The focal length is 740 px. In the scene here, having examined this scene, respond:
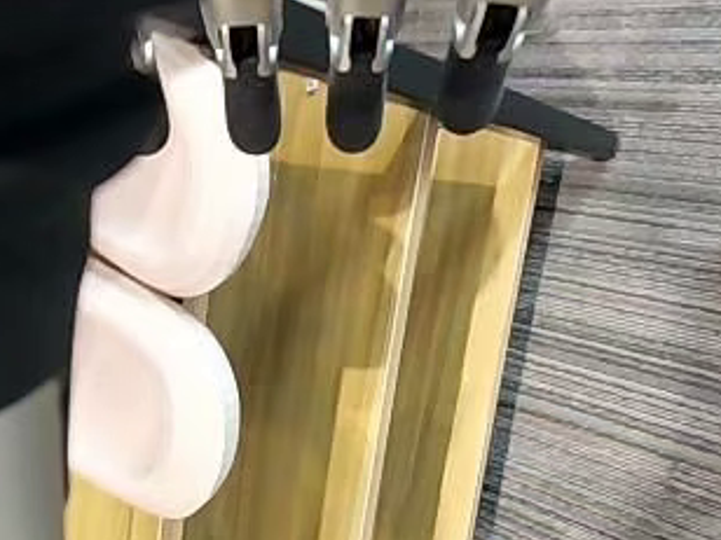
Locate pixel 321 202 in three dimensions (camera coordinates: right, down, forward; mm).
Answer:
(-24, -40, 442)

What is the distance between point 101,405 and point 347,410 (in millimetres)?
181

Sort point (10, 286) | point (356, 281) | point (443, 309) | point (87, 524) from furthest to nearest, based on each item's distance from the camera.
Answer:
1. point (443, 309)
2. point (356, 281)
3. point (87, 524)
4. point (10, 286)

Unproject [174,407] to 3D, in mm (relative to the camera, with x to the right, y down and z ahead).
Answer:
(-70, 52, 268)

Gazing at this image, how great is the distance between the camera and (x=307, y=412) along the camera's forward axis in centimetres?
45.1

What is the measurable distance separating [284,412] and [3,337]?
41.5 centimetres

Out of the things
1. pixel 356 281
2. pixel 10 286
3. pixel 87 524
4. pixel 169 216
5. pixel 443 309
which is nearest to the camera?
pixel 10 286

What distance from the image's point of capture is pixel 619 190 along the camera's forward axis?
2.094 ft

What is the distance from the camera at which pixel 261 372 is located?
46.8 cm

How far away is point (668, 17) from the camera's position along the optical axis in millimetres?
619

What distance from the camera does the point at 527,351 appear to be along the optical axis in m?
0.676

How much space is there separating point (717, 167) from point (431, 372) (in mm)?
254

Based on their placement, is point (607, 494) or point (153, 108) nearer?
point (153, 108)

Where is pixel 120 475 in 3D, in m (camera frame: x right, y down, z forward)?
(-0.097, 0.084, 0.285)

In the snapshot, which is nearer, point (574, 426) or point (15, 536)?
point (15, 536)

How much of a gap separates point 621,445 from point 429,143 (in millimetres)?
349

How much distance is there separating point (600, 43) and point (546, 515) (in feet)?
1.292

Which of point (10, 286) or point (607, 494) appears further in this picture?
point (607, 494)

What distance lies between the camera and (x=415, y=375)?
61.1 cm

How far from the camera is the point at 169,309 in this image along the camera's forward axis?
0.273 metres

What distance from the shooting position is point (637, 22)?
627 mm

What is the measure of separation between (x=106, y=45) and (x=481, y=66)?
13.0cm

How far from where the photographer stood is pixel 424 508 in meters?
0.618
